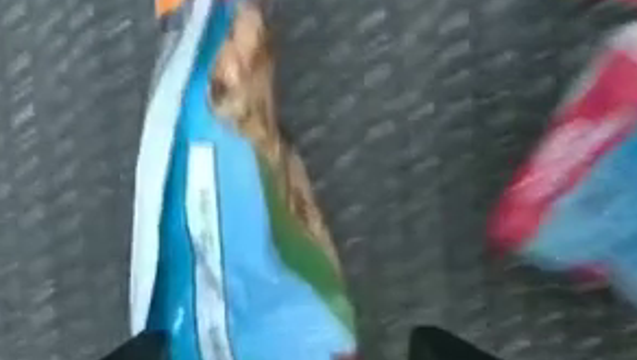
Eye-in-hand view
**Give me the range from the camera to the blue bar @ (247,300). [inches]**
approximately 4.1 inches

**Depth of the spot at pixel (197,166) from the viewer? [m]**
approximately 0.105 metres

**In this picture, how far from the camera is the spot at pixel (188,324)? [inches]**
approximately 4.0 inches

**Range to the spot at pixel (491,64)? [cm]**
approximately 13.8 centimetres

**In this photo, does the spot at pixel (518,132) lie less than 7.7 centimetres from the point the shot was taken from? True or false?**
false

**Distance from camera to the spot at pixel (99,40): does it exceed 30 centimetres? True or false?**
false

